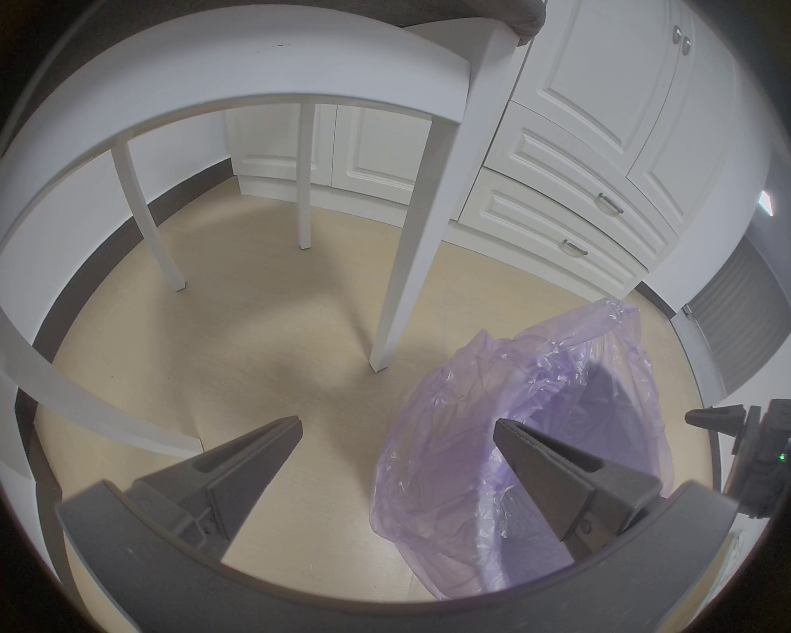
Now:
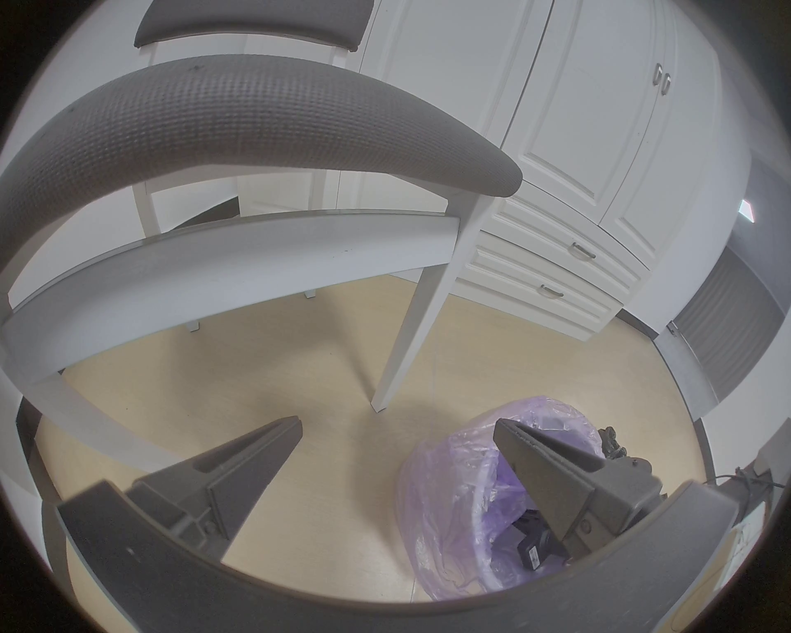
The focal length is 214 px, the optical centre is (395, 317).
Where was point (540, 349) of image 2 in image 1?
[560, 312]
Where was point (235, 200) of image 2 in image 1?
[227, 163]
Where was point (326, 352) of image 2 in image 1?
[320, 304]
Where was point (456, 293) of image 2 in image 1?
[468, 246]
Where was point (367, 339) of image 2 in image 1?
[368, 291]
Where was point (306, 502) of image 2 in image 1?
[291, 476]
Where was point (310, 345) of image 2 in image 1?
[303, 298]
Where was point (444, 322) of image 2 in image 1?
[456, 276]
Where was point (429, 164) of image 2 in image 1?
moved
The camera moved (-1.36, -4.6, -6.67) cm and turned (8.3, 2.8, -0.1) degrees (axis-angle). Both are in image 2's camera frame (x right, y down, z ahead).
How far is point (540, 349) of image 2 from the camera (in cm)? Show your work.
Same point in image 1: (560, 312)
Lens distortion: too large to triangulate
Depth by eye ≈ 69.1 cm
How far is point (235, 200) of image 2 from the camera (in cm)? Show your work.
Same point in image 1: (227, 163)
Lens distortion: too large to triangulate
Depth by eye ≈ 78.3 cm
